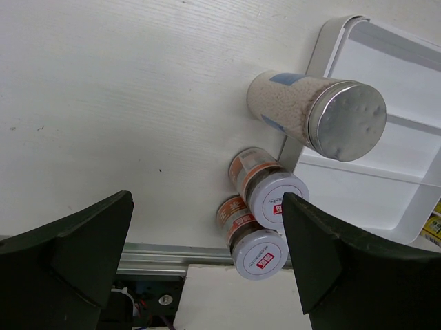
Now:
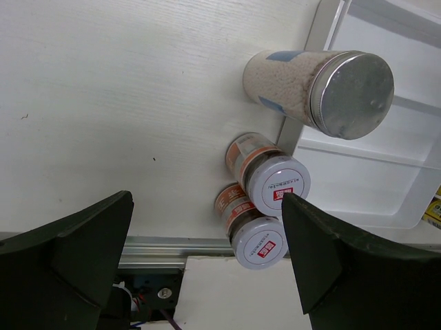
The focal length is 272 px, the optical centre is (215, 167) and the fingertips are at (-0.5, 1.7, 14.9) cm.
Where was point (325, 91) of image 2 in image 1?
[322, 118]
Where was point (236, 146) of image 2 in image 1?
[239, 160]
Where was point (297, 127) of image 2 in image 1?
[298, 144]
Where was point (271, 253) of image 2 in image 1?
[270, 264]
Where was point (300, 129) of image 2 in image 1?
[301, 146]
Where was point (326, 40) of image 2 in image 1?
[327, 65]
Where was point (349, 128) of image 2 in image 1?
[343, 151]
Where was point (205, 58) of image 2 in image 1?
[211, 77]
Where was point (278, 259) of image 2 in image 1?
[276, 270]
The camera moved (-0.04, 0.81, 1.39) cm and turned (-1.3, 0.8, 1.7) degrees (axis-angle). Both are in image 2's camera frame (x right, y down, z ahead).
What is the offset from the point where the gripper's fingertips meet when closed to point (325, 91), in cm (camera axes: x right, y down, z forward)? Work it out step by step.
Match in image 1: (322, 118)
Lens distortion: small
Without the rotation = (322, 118) rotated by (1.3, -0.8, -1.7) degrees = (317, 109)
Parallax in y = 109 - 91 = 18 px
Pixels from centre = 109 - 167 = -58 px
Depth = (focal length * move down - pixels from centre * move ahead) / parallax = (272 * 0.81 - (-58) * 1.39) / 18 = (220.32 - (-80.62)) / 18 = 300.94 / 18 = 16.7 cm
Right of the camera = (x - centre x) * depth / focal length = (325 - 215) * 16.7 / 272 = 6.8 cm
Down from the camera = (y - centre y) * depth / focal length = (91 - 167) * 16.7 / 272 = -4.7 cm
Offset = (right, down, depth) - fingertips = (6.8, -4.7, 16.7) - (-0.5, 1.7, 14.9) = (7.3, -6.4, 1.8) cm
Between the fingers? no
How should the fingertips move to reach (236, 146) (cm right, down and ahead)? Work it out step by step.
Match in image 1: (239, 160)
Lens distortion: small
Without the rotation = (239, 160) rotated by (1.3, -0.8, -1.7) degrees = (235, 153)
Parallax in y = 153 - 146 = 7 px, too small to triangulate
Depth ~ 31.4 cm
Right of the camera = (x - centre x) * depth / focal length = (236 - 215) * 31.4 / 272 = 2.4 cm
Down from the camera = (y - centre y) * depth / focal length = (146 - 167) * 31.4 / 272 = -2.4 cm
Offset = (right, down, depth) - fingertips = (2.4, -2.4, 31.4) - (-0.5, 1.7, 14.9) = (2.9, -4.1, 16.5) cm
Between the fingers? no
